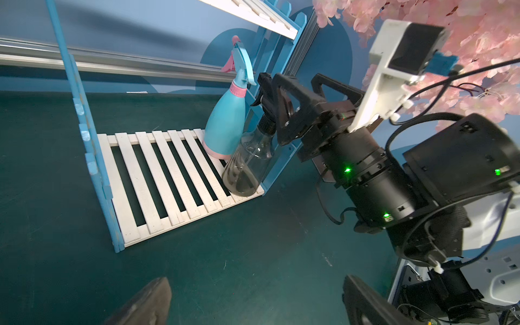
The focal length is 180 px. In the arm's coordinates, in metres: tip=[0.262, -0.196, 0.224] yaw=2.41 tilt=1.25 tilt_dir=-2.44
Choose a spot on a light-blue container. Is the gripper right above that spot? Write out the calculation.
Light-blue container: at (225, 126)
Spot straight below the gripper: below the picture
Error right in the picture ≈ -0.018 m
Error up in the picture ≈ 0.284 m
Picture right, in the arm's axes = (cos(yaw), sin(yaw)) = (cos(2.41), sin(2.41)) = (-0.744, 0.668)
Picture up, in the arm's axes = (-sin(yaw), cos(yaw)) = (-0.668, -0.744)
Move = error right * picture right + error up * picture up = -0.018 * (-0.744, 0.668) + 0.284 * (-0.668, -0.744) = (-0.176, -0.223) m
Target = tip + move = (0.262, -0.196) + (-0.176, -0.223) = (0.086, -0.419) m
Distance to move = sqrt((-0.176)^2 + (-0.223)^2) = 0.284 m
Lined up (within 0.02 m)? 0.284 >= 0.02, so no
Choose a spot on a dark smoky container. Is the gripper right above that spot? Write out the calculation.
Dark smoky container: at (247, 166)
Spot straight below the gripper: below the picture
Error right in the picture ≈ 0.034 m
Error up in the picture ≈ 0.204 m
Picture right, in the arm's axes = (cos(yaw), sin(yaw)) = (cos(2.41), sin(2.41)) = (-0.744, 0.668)
Picture up, in the arm's axes = (-sin(yaw), cos(yaw)) = (-0.668, -0.744)
Move = error right * picture right + error up * picture up = 0.034 * (-0.744, 0.668) + 0.204 * (-0.668, -0.744) = (-0.162, -0.129) m
Target = tip + move = (0.262, -0.196) + (-0.162, -0.129) = (0.100, -0.325) m
Distance to move = sqrt((-0.162)^2 + (-0.129)^2) = 0.207 m
Lined up (within 0.02 m)? 0.207 >= 0.02, so no
